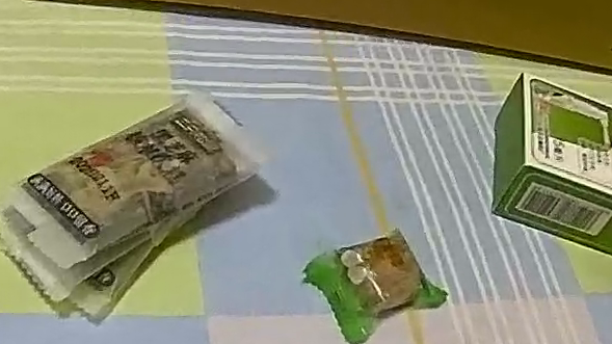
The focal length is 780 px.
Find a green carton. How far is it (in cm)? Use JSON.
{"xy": [583, 169], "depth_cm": 26.9}
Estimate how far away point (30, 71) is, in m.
0.30
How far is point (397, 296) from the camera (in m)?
0.25
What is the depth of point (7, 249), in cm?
25.1
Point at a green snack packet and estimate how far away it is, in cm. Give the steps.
Pixel: (375, 276)
Edges: (329, 304), (417, 262)
Apparent size = √((417 - 329)² + (304 - 262)²) = 98 px
Real size ≈ 3.3 cm
Distance from the camera = focal length × real size / apparent size = 780 × 3.3 / 98 = 26.3 cm
